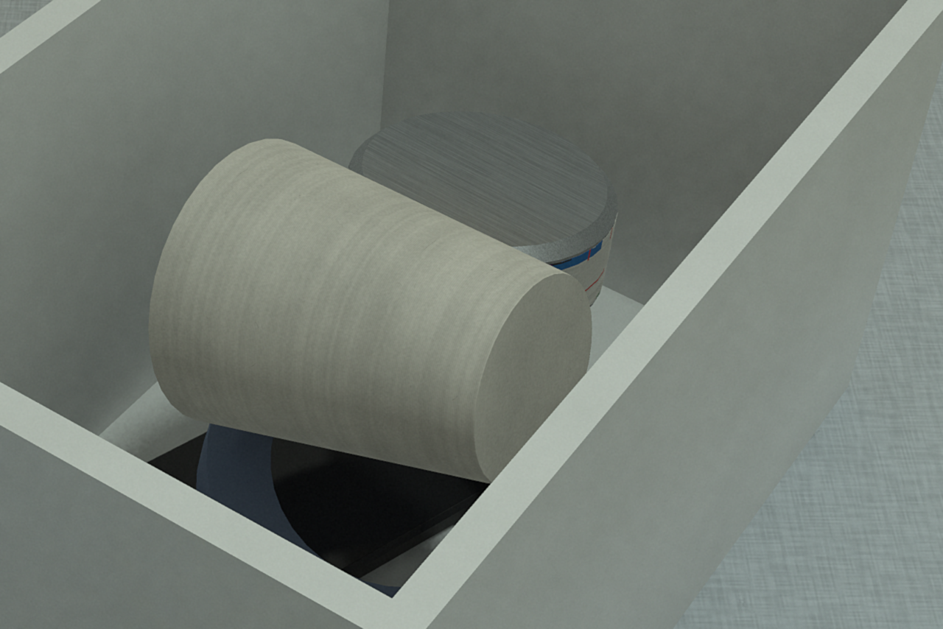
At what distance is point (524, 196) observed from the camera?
676 mm

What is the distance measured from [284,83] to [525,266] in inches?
6.78

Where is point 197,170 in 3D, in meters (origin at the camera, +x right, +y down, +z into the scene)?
(-0.086, -0.045, 0.693)

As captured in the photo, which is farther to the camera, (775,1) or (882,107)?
(775,1)

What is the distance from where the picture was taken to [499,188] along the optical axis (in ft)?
2.222

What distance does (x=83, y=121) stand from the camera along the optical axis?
622mm

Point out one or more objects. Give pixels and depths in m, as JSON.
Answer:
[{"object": "cup", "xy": [358, 318], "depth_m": 0.572}]

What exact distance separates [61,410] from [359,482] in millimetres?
96

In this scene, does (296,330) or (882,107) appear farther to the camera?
(882,107)

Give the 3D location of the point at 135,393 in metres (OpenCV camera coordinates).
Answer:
(-0.110, 0.026, 0.721)

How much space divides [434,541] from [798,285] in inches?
5.81

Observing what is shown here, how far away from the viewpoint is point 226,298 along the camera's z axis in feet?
1.923

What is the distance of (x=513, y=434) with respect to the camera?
582 mm

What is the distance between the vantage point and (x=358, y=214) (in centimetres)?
58.9

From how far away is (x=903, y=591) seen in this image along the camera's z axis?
2.285 feet

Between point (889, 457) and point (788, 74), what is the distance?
0.140 metres

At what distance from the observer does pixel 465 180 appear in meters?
0.679

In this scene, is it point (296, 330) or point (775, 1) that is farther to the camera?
point (775, 1)
